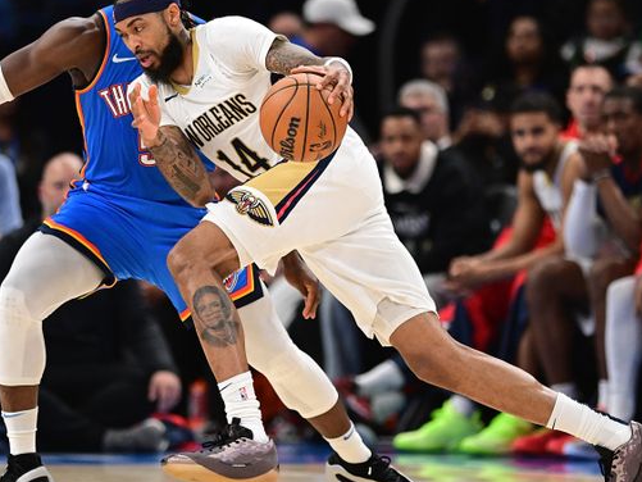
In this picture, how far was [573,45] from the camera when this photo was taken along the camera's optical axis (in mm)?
17775

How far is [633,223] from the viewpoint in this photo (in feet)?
45.2

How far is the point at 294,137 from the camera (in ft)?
27.3

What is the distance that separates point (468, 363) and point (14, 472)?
1.52 meters

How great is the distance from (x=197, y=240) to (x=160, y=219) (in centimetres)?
99

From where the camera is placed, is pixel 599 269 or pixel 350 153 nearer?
pixel 350 153

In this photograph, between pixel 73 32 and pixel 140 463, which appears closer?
pixel 73 32

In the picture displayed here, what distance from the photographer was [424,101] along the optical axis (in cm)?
1781

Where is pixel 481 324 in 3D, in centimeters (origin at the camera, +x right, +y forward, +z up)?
(88, 1524, -46)

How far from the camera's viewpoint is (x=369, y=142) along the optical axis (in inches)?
806

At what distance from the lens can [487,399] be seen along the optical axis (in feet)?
27.9

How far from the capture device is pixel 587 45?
17.5 meters

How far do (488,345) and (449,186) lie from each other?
122 centimetres

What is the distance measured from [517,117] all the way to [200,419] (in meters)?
3.82

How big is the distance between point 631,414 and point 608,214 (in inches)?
40.6

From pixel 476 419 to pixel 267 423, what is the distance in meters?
1.67

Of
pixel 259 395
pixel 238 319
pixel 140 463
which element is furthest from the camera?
pixel 259 395

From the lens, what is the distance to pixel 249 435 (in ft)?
26.1

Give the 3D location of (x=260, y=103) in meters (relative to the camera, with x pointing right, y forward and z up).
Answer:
(-0.19, 8.81, 0.44)

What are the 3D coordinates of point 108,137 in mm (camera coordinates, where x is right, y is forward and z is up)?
(-726, 9432, 352)

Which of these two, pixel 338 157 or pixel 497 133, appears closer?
pixel 338 157

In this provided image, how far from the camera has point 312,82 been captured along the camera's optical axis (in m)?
8.23

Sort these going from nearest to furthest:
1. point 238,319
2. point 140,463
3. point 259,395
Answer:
point 238,319, point 140,463, point 259,395
